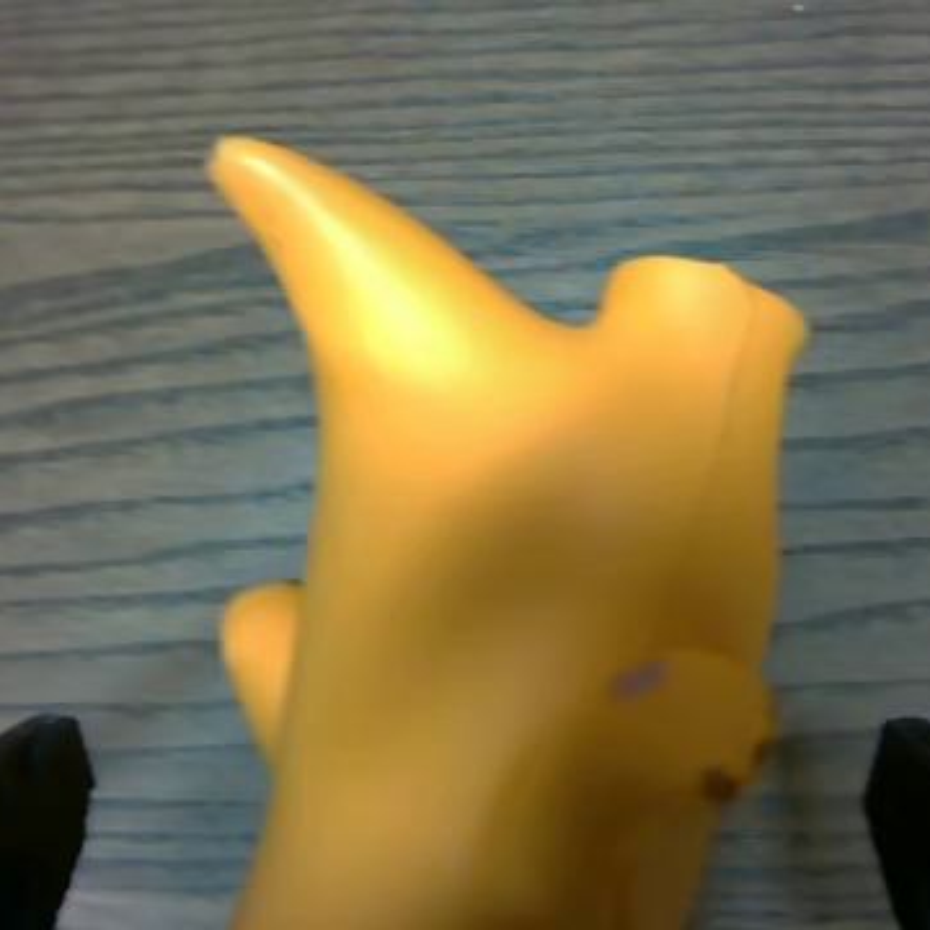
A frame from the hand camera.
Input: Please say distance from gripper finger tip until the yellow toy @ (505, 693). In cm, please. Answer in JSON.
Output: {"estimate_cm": 1.4}
